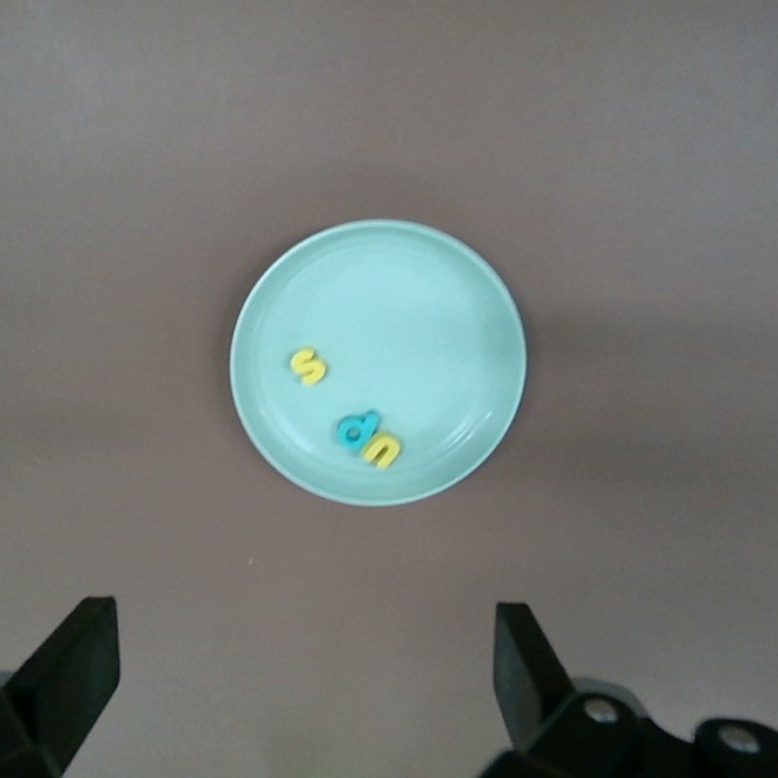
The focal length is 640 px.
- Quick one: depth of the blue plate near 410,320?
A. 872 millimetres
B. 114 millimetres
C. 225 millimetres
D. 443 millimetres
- D
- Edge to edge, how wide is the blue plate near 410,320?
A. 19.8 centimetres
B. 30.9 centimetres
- A
